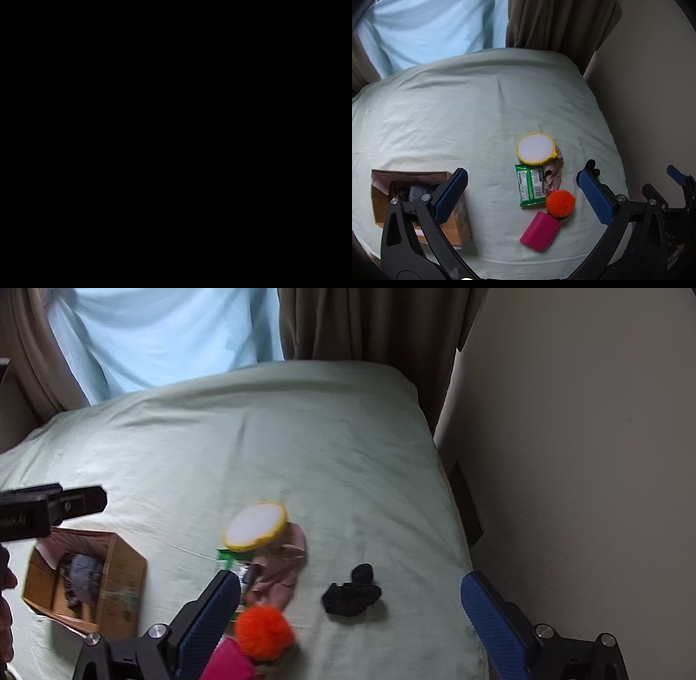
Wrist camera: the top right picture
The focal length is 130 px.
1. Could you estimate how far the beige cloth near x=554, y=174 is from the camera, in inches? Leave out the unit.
12.9
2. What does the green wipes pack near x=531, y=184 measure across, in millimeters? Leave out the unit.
62
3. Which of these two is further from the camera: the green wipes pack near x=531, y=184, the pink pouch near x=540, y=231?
green wipes pack
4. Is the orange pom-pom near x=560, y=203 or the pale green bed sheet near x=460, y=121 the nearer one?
orange pom-pom
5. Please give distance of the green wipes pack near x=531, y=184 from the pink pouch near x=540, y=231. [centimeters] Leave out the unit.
11.8
